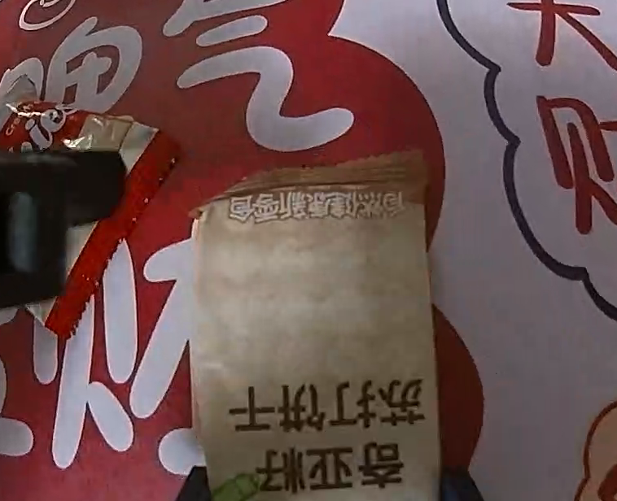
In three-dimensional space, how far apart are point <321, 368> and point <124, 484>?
7.0 centimetres.

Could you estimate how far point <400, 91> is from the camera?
15.0 centimetres.

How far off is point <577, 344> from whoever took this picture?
12.1 centimetres.

